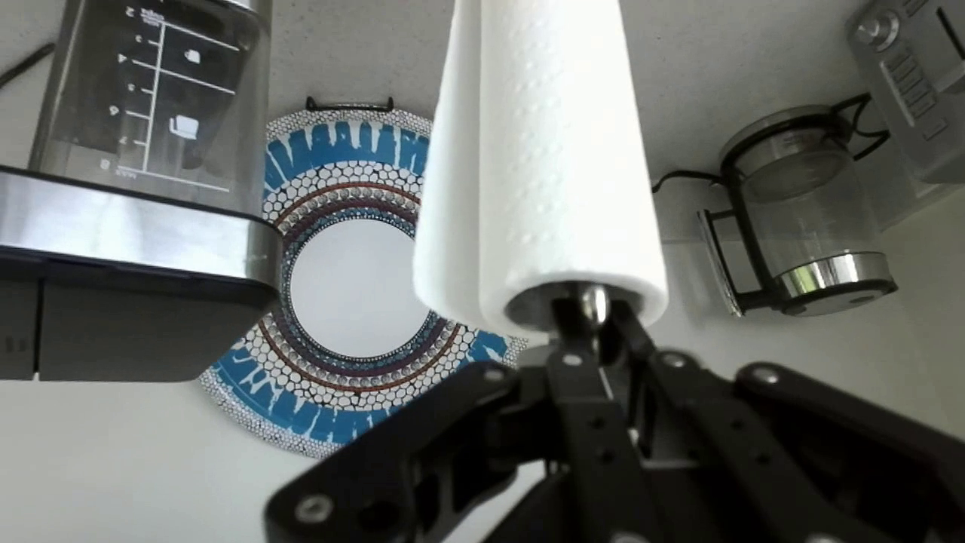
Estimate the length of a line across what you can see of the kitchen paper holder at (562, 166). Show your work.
Real size ~ 7.5 cm
Edge pixels: (424, 171), (647, 171)
Size in pixels = 647 - 424 = 223 px
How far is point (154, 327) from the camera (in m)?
0.243
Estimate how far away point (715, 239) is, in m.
0.770
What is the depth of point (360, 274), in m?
0.665
